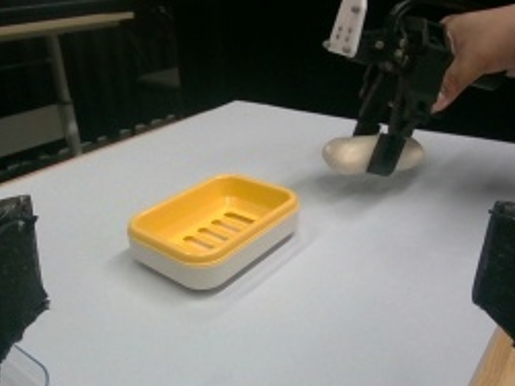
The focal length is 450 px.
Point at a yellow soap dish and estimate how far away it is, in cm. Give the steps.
Location: (202, 235)
Opposite edges: (149, 264), (292, 192)
Size in the image = sqrt((292 - 149)^2 + (264 - 192)^2) = 160 px
Physical size: about 13.4 cm
Depth = focal length * physical size / size in the image = 450 * 13.4 / 160 = 37.7 cm
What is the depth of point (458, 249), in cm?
35.3
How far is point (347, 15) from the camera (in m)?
0.37
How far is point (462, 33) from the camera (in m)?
0.38
